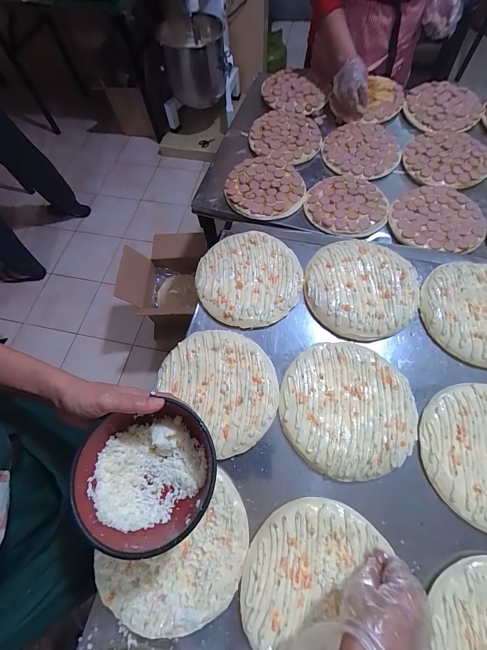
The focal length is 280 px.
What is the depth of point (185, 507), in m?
0.280
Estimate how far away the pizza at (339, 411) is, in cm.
44.7
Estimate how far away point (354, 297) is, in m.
0.509
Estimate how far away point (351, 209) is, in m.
0.685
